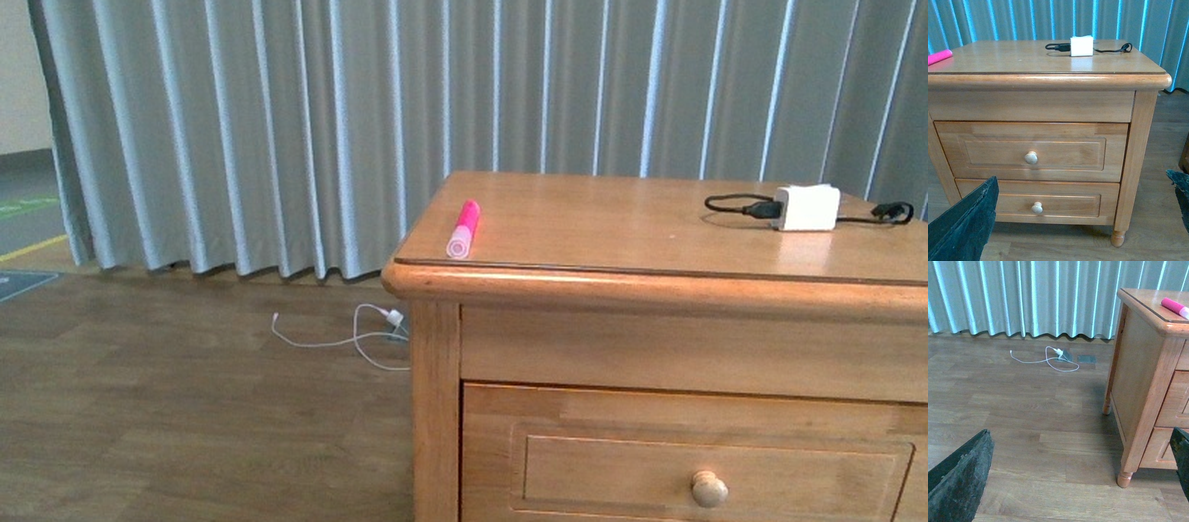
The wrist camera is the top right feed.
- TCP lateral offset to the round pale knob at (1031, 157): left 8 centimetres
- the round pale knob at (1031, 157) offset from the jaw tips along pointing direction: 27 centimetres
